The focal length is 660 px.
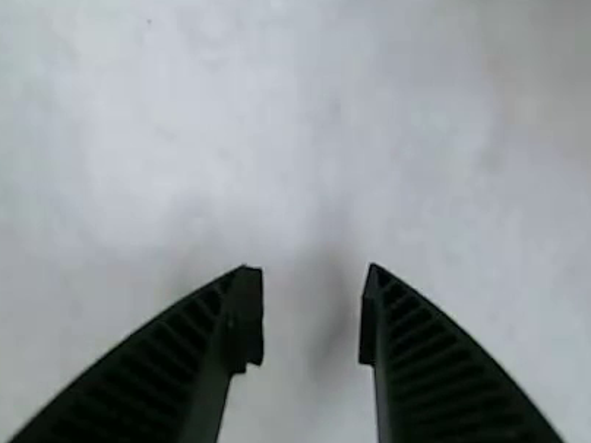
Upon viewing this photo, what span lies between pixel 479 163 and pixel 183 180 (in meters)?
0.07

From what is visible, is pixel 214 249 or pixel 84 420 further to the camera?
pixel 214 249

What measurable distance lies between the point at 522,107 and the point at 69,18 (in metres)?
0.10

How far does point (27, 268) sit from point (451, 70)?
10.6 cm

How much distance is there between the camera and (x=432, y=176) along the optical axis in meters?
0.14

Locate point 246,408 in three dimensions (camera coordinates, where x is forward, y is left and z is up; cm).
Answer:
(14.9, 1.1, -4.1)

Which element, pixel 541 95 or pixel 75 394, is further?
pixel 541 95

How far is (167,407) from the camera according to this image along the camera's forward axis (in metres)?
0.10

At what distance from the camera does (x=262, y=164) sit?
0.481 ft

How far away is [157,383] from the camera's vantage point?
100mm

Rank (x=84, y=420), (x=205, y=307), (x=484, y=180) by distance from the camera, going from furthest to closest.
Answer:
(x=484, y=180), (x=205, y=307), (x=84, y=420)

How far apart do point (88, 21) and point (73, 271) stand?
58 millimetres

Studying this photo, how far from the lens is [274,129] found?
14.6 cm

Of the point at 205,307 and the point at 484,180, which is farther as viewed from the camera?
the point at 484,180

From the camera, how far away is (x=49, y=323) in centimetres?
15.5

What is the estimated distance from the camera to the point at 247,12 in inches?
5.75

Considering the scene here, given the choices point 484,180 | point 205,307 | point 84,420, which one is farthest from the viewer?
point 484,180

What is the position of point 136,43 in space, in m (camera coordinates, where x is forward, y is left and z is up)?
(0.150, 0.036, 0.041)

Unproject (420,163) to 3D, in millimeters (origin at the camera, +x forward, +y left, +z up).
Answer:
(141, -27, 13)

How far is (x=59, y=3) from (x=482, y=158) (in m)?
0.10

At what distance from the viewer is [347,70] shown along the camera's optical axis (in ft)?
0.47

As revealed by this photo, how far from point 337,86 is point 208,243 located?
0.148 ft

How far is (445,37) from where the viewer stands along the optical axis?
139 millimetres
